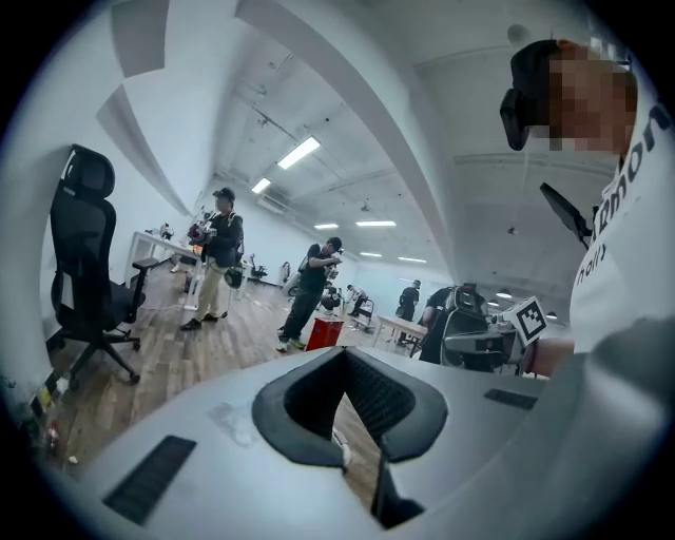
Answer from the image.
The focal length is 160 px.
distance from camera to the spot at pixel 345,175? approx. 349.3 centimetres
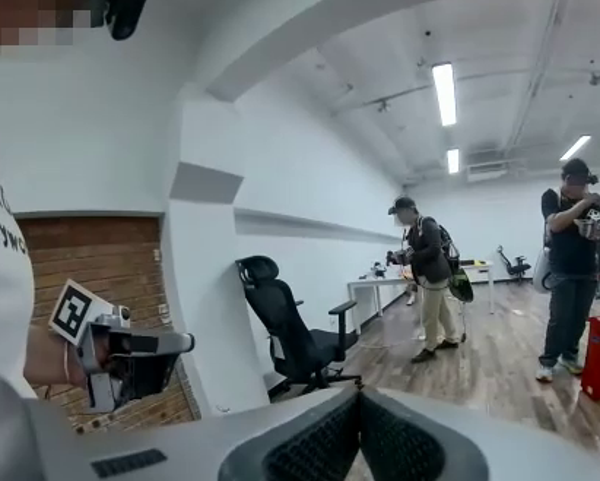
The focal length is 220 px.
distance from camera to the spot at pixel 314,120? approx. 263.5 centimetres
